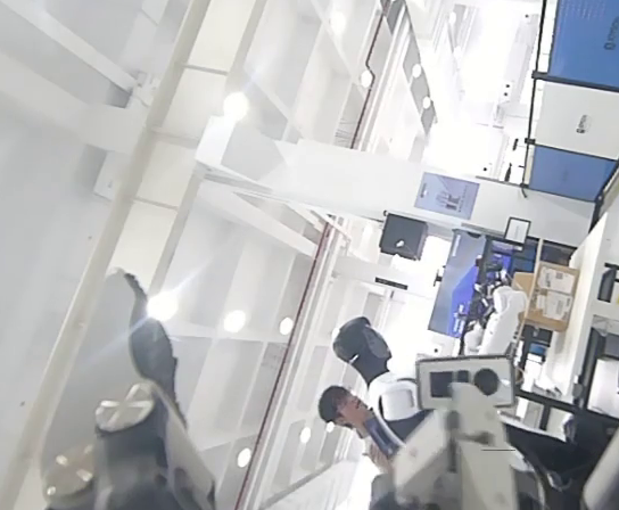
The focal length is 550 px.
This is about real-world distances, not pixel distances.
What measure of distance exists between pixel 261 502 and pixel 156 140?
15.032 feet

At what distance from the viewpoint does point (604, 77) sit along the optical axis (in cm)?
369.7

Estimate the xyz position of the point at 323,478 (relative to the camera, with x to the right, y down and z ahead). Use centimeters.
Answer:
(30.1, 280.2, 652.4)

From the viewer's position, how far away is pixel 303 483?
6826mm

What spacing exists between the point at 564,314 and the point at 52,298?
441.1 centimetres

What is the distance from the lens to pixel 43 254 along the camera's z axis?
4.769 metres

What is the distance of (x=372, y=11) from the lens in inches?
256.89

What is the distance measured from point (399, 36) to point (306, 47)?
1.349m

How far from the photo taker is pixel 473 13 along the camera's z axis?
586.0 cm

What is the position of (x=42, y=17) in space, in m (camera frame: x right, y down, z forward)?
(-1.871, -1.761, 4.206)

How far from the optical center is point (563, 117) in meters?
4.464

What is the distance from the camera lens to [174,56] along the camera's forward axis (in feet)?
15.870

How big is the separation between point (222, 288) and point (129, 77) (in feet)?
7.586

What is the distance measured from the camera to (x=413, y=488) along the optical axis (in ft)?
0.702

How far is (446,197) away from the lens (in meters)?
5.273

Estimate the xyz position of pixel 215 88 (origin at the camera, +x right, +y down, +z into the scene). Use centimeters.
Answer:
(-74.9, -152.3, 487.1)
